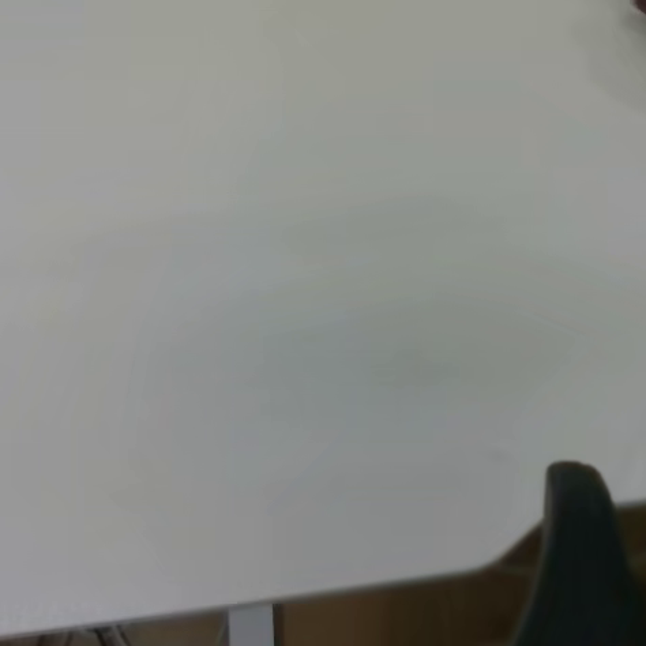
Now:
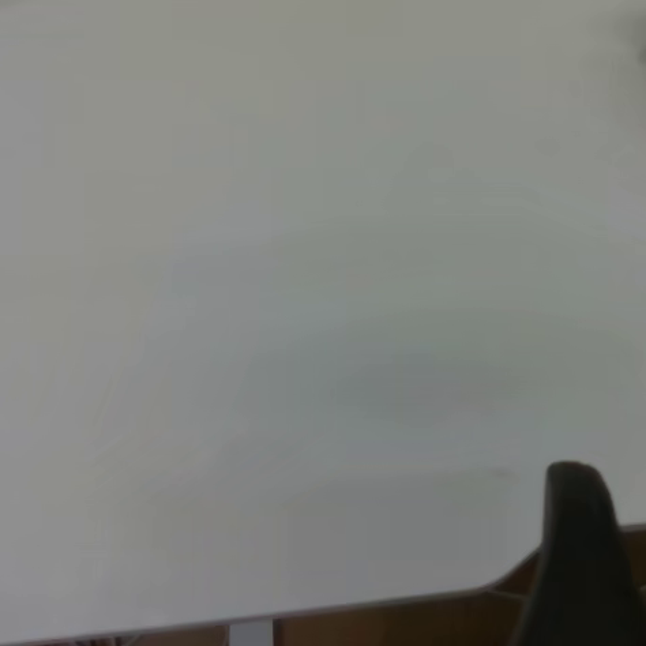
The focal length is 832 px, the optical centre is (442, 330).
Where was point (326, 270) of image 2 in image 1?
[310, 251]
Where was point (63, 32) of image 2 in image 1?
[31, 14]
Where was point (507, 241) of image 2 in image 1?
[493, 217]
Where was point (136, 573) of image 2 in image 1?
[128, 564]
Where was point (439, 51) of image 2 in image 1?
[418, 23]
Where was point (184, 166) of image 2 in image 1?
[161, 149]
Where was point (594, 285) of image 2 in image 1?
[583, 259]
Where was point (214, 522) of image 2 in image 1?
[205, 511]
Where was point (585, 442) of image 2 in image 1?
[577, 417]
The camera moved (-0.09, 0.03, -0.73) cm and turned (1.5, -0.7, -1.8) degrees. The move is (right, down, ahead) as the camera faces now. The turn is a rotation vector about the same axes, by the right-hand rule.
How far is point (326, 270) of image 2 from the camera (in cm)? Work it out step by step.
Match in image 1: (310, 251)
Lens distortion: small
With the camera's turn undone = (310, 251) rotated by (-1.5, 0.7, 1.8) degrees = (323, 269)
Disparity in x = 323 - 326 = -3 px, too small to triangulate
Depth by eye ≈ 53.5 cm
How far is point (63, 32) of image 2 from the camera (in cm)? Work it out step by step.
Match in image 1: (31, 14)
Lens distortion: small
With the camera's turn undone = (31, 14) rotated by (-1.5, 0.7, 1.8) degrees = (57, 28)
Disparity in x = 57 - 63 = -6 px, too small to triangulate
Depth by eye ≈ 62.4 cm
